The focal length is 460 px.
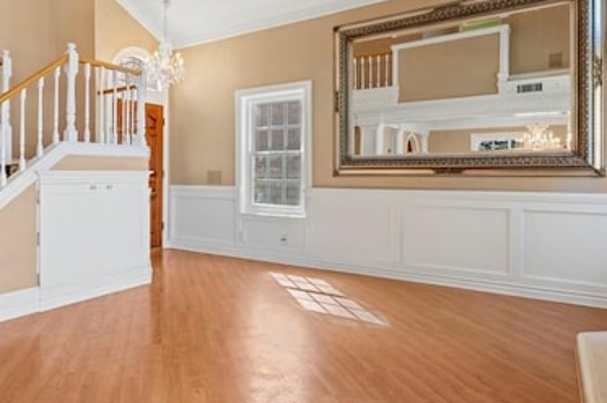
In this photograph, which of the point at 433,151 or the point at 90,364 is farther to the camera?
the point at 433,151

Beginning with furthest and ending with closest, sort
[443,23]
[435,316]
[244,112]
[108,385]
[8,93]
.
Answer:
[244,112], [443,23], [435,316], [8,93], [108,385]

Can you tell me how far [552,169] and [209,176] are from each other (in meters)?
4.41

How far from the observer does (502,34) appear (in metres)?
5.04

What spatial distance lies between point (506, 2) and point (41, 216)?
5.05 metres

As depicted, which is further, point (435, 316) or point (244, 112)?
point (244, 112)

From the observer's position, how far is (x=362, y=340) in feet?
11.6

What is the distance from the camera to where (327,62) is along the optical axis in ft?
19.6

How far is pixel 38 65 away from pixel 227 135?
2933 millimetres

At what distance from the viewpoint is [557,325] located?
4.17m

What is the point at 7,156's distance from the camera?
4186 millimetres

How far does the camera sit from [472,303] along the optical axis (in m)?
4.77

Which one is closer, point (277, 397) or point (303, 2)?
point (277, 397)

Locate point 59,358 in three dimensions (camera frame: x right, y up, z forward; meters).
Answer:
(-1.65, -1.06, 2.89)

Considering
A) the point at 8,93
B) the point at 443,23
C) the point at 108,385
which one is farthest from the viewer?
the point at 443,23

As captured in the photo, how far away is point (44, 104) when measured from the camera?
18.8ft

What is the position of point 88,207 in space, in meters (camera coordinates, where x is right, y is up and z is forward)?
(-2.12, -0.06, 4.19)

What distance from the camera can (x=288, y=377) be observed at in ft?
9.30

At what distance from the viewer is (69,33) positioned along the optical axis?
5951 millimetres

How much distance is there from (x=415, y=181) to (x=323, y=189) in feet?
3.81

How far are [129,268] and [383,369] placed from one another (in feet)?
9.51

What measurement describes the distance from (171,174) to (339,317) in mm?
4372

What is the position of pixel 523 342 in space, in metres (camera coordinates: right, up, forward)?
(1.55, -1.01, 3.74)
